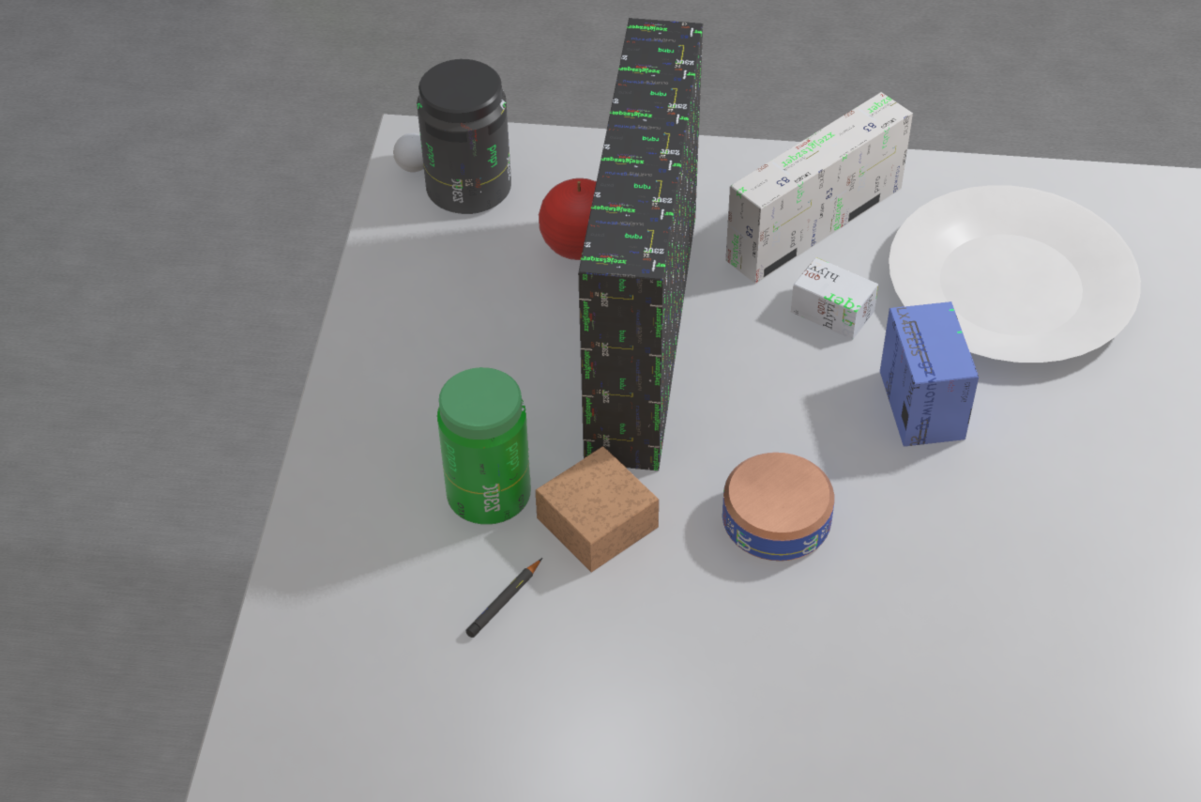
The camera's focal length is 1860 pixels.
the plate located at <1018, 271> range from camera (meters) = 1.62
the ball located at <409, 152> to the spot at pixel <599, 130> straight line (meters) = 0.19
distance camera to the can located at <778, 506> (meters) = 1.42
